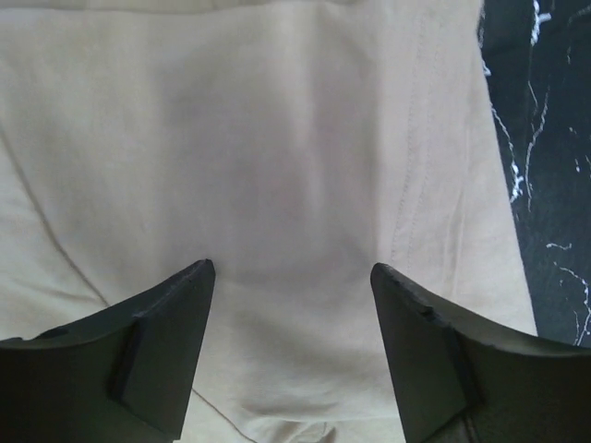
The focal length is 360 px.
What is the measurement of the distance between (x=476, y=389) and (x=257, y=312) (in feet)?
0.364

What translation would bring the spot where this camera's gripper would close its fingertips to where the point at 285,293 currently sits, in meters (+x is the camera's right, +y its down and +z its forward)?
(-0.003, 0.012, 0.014)

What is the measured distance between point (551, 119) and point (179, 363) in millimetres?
179

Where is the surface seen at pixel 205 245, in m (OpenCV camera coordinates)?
(-0.039, 0.009, 0.154)

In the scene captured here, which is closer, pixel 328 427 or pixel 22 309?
pixel 22 309

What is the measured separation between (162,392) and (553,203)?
0.590 ft

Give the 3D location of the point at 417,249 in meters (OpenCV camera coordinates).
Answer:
(0.055, 0.011, 0.164)

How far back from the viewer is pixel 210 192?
0.149 meters

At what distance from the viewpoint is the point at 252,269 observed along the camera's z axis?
0.159 meters

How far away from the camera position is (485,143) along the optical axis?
15.6 cm

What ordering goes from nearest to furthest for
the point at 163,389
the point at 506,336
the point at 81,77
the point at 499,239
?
the point at 506,336 → the point at 163,389 → the point at 81,77 → the point at 499,239

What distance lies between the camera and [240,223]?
153 millimetres

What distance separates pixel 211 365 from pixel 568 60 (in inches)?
8.14

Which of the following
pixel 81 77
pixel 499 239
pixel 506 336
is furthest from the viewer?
pixel 499 239

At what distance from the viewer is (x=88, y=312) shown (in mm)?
156

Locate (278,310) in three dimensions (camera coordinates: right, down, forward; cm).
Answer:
(-0.8, 3.9, 16.5)

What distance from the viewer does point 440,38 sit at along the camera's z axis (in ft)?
0.470

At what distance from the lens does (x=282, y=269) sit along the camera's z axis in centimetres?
16.0

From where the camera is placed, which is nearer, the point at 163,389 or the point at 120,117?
the point at 163,389

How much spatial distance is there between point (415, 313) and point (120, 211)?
0.391ft

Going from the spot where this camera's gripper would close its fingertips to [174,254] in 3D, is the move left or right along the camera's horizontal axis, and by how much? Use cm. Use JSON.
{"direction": "left", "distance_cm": 5.1}

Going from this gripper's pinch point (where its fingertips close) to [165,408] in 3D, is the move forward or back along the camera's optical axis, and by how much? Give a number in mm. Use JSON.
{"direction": "back", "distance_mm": 48}

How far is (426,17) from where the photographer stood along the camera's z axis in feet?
0.463

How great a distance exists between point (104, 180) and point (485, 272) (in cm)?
17.4

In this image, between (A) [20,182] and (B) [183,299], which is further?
(A) [20,182]

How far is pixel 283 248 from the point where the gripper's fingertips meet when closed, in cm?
1.3

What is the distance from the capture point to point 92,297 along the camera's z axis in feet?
0.506
